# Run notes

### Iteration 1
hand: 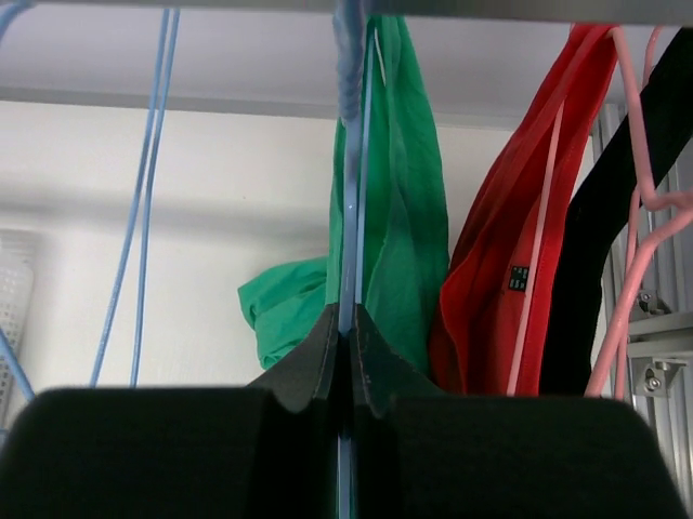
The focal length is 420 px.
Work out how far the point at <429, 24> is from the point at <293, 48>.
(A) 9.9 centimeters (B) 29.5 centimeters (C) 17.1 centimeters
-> C
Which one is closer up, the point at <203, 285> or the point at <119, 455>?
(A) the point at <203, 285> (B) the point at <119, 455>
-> B

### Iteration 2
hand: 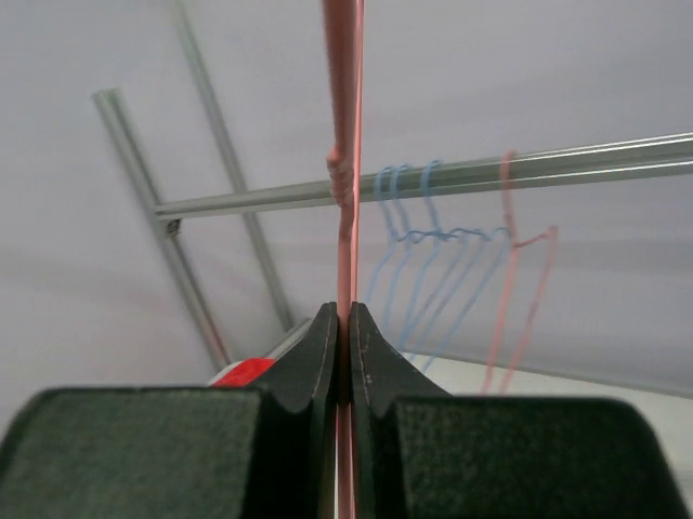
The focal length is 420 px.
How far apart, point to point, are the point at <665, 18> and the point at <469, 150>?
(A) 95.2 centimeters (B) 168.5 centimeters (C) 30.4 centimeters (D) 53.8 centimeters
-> C
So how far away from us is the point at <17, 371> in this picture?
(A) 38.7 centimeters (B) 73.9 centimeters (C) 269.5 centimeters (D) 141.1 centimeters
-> B
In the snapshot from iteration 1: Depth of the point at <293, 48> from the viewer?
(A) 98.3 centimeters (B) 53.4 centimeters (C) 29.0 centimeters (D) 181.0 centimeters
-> B
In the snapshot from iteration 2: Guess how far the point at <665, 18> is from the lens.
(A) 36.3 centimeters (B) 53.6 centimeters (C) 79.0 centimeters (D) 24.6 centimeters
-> B
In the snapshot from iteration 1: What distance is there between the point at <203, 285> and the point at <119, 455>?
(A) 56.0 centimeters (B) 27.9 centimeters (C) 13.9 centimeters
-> A
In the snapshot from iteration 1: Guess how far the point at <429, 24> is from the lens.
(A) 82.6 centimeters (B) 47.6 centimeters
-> B
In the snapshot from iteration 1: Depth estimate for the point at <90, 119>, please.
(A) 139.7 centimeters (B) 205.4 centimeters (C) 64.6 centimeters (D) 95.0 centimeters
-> C
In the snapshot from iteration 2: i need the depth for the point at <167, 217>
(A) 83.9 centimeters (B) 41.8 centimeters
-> A
